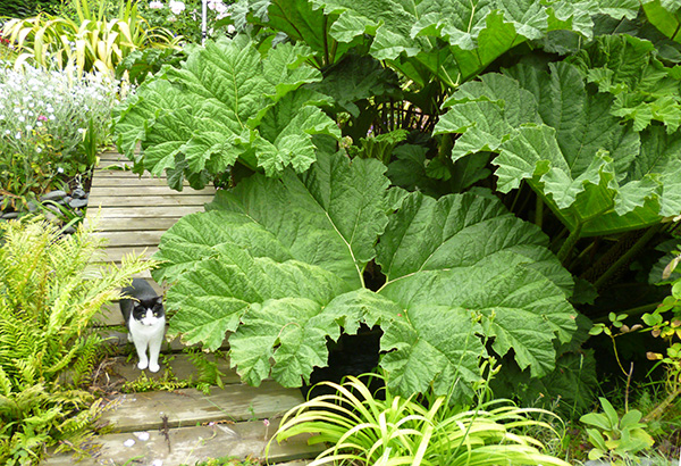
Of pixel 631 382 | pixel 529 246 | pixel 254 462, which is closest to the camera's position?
pixel 254 462

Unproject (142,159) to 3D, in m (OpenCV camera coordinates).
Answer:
(-0.72, -0.27, 1.91)

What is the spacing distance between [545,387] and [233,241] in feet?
3.81

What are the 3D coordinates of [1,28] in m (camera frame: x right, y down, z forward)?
(-4.29, -2.58, 6.61)

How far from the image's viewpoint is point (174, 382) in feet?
5.63

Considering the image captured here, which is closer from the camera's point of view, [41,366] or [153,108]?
[41,366]

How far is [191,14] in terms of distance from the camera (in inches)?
282

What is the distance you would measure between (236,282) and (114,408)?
1.75 ft

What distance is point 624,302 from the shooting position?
2170 millimetres

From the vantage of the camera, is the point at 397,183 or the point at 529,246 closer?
the point at 529,246

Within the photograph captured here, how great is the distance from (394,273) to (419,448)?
0.66 meters

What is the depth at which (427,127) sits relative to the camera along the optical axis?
2566 mm

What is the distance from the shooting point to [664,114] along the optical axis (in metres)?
1.66

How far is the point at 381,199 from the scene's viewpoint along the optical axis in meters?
1.83

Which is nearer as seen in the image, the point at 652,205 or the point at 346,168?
the point at 652,205

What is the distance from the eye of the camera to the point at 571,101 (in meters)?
1.79

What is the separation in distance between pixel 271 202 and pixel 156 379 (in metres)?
0.71

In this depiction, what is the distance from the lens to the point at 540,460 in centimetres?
133

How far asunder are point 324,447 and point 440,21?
1.38m

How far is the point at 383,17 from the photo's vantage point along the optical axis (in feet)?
6.22

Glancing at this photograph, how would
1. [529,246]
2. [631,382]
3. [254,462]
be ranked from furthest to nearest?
[631,382] > [529,246] > [254,462]

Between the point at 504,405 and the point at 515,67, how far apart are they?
1174 mm

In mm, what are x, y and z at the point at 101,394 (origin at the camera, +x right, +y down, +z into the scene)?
(-741, 502, 1619)
